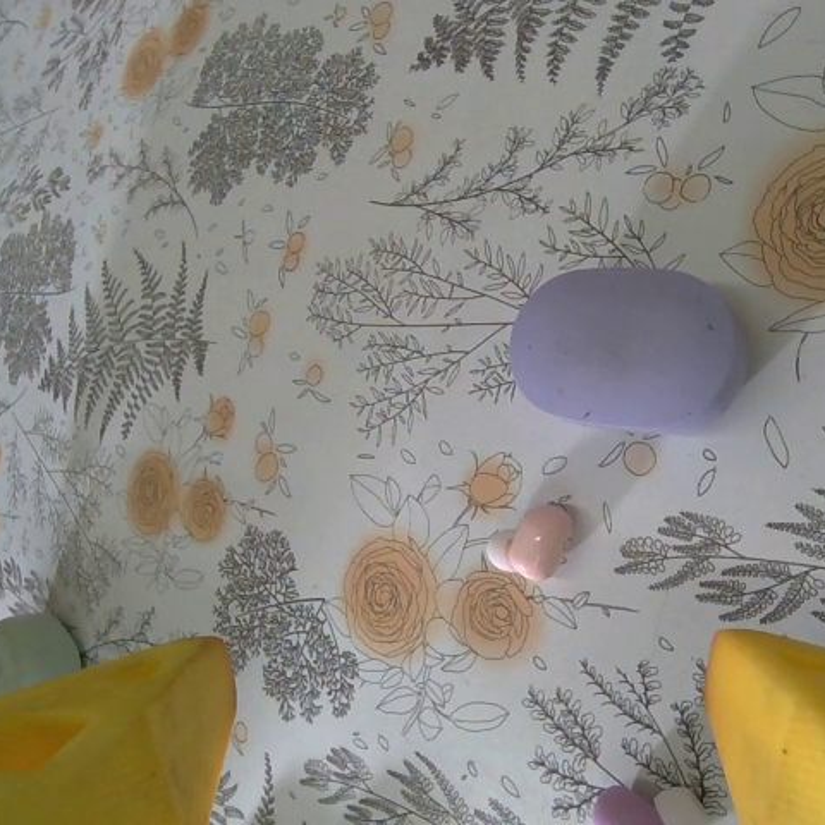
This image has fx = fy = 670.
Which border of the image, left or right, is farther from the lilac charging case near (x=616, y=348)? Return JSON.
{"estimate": "left"}

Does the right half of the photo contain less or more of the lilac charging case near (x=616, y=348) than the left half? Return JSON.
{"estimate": "more"}

